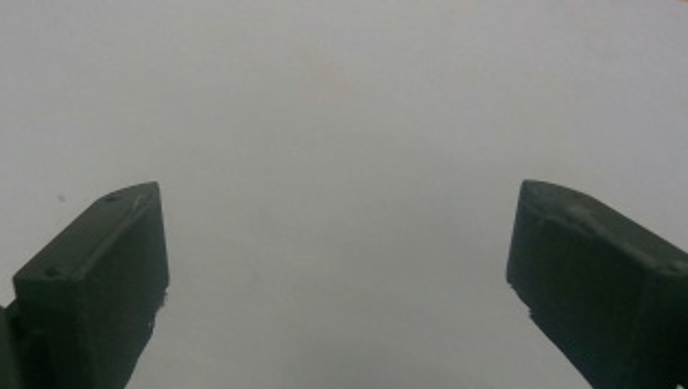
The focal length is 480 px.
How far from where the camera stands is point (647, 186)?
0.202 meters

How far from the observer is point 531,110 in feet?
0.712

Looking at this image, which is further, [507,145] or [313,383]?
[507,145]

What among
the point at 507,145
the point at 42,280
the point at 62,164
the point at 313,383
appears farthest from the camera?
the point at 507,145

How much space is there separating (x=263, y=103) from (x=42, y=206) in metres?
0.092

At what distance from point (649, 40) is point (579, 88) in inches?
2.43

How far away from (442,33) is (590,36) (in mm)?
78

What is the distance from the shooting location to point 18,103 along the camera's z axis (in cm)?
17.9

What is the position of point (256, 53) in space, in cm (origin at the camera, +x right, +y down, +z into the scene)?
(-4.0, -6.3, 21.3)

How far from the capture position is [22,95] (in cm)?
18.1

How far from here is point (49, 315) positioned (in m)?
0.063

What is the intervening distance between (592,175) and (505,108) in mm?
45

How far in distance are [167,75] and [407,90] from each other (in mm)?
104

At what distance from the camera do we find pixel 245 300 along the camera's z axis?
151 mm

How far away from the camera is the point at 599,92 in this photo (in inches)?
9.04

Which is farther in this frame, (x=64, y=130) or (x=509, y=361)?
(x=64, y=130)

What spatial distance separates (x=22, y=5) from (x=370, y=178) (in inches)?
7.03

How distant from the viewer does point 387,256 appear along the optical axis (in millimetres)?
167

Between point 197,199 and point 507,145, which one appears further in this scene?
point 507,145

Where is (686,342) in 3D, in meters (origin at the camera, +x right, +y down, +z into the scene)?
(0.050, 0.022, 0.073)

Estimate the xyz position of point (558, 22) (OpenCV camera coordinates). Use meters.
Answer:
(0.108, -0.087, 0.255)

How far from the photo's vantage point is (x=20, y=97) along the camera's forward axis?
18.1 centimetres

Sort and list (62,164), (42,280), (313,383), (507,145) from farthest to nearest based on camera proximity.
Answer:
(507,145)
(62,164)
(313,383)
(42,280)
